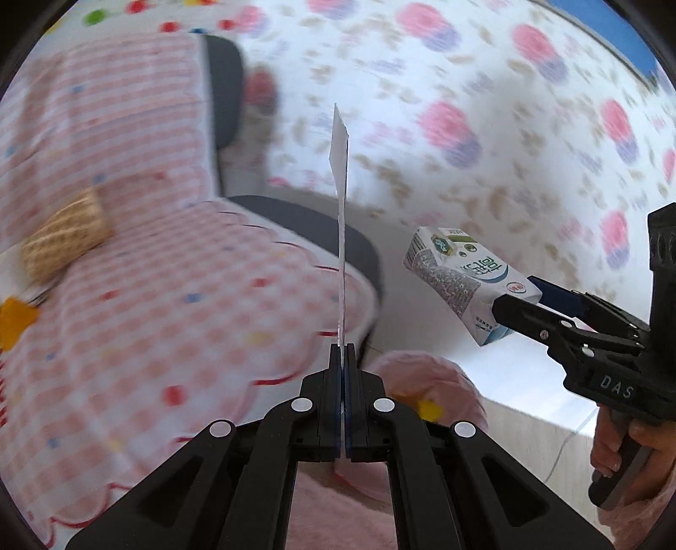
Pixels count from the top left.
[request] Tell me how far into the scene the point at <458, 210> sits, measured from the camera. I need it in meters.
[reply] 0.522
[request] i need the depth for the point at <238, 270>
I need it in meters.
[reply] 0.275
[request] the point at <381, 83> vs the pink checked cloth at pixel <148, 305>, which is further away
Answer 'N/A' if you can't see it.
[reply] point at <381, 83>
